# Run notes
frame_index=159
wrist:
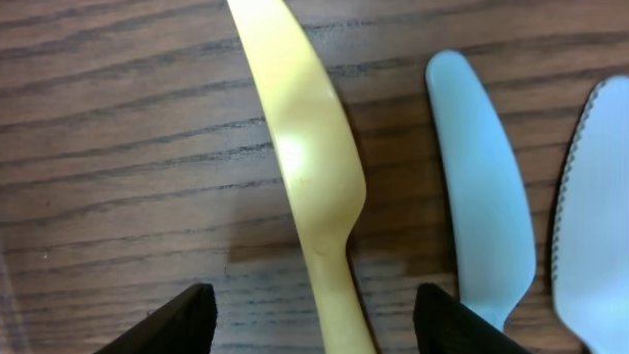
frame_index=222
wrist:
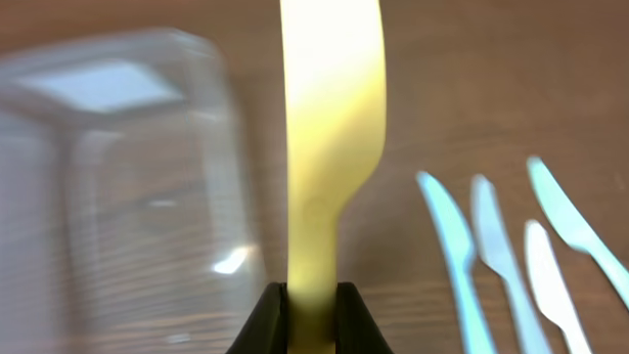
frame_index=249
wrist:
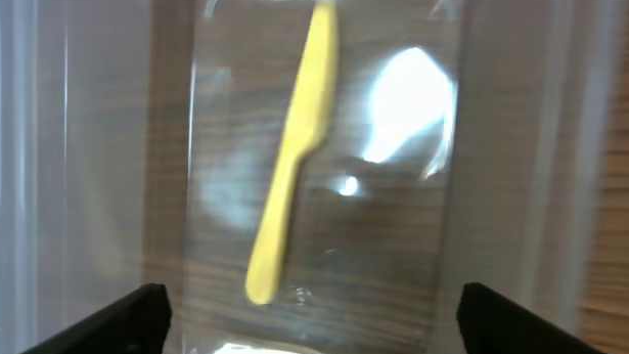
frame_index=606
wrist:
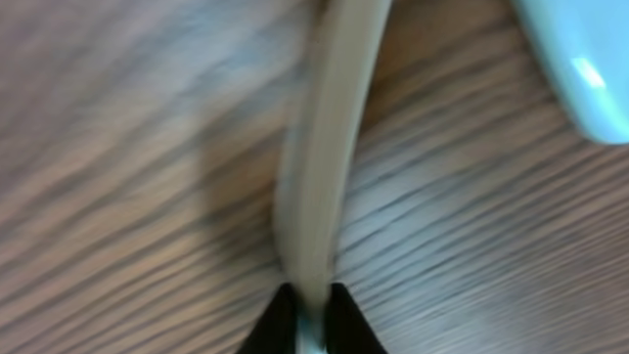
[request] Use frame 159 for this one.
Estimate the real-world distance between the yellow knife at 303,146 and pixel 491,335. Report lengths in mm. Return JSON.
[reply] {"result_mm": 63}
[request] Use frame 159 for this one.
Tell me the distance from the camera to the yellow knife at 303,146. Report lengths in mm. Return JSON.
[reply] {"result_mm": 96}
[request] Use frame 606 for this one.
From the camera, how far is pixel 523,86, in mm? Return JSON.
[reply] {"result_mm": 78}
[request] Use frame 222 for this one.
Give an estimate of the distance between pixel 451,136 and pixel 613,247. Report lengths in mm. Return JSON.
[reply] {"result_mm": 155}
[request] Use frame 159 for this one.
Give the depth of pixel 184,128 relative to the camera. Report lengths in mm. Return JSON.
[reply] {"result_mm": 100}
